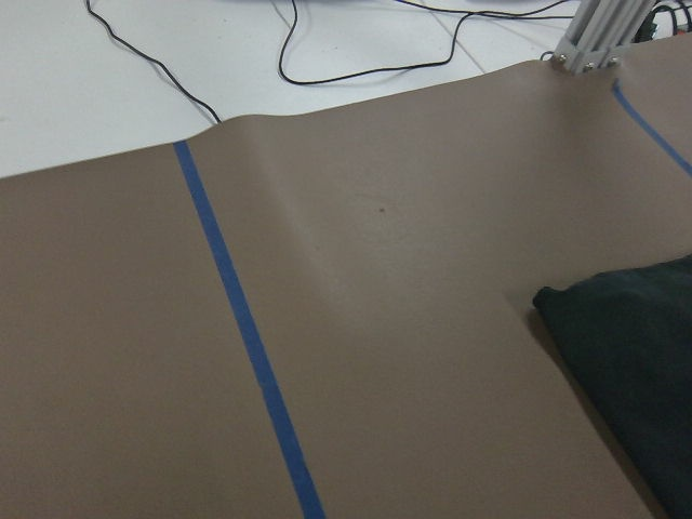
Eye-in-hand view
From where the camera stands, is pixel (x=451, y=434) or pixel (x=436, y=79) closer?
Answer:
Pixel (x=451, y=434).
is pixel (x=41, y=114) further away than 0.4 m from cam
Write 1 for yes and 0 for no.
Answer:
1
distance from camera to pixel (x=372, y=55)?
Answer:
0.653 m.
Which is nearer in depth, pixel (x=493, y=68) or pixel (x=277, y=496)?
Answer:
Pixel (x=277, y=496).
